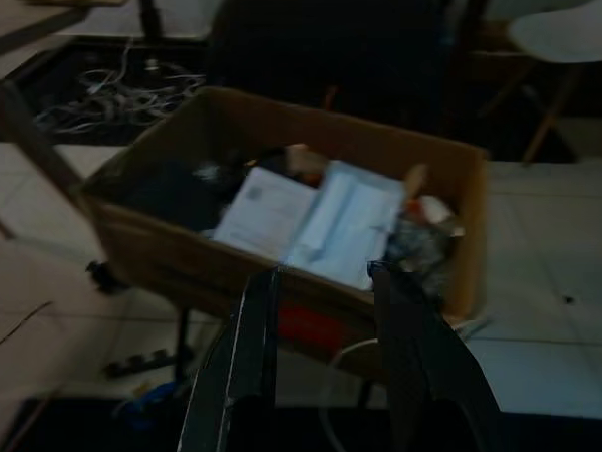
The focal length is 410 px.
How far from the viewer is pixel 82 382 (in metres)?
0.885

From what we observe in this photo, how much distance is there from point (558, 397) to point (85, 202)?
95.2 centimetres

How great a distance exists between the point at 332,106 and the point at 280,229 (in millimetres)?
310

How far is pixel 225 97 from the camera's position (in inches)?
26.43

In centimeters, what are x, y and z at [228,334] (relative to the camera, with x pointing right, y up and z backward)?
(-1.4, -2.1, -7.9)

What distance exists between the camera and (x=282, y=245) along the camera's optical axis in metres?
0.487

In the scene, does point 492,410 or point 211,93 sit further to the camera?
point 211,93

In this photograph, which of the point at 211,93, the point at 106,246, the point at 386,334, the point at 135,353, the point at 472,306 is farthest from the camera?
the point at 135,353

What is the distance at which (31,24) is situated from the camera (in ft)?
1.580

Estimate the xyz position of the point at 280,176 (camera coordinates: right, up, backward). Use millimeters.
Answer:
(-27, 64, -533)

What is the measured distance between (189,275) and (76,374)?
0.615 metres

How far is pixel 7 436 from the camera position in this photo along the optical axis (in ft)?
2.673

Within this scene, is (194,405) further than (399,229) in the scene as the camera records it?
No

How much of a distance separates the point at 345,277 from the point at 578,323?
82.2cm

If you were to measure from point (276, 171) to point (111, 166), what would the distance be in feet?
0.683

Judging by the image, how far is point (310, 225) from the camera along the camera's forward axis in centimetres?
49.2

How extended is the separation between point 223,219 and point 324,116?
228 millimetres

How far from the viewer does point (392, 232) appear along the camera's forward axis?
0.510 m

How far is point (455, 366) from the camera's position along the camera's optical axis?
0.073 meters

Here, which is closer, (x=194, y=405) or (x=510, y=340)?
(x=194, y=405)

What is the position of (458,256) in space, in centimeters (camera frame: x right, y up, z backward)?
(19.3, -3.8, -51.4)

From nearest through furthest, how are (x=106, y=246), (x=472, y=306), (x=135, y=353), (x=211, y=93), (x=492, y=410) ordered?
(x=492, y=410), (x=472, y=306), (x=106, y=246), (x=211, y=93), (x=135, y=353)

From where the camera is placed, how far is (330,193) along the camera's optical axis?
517 mm
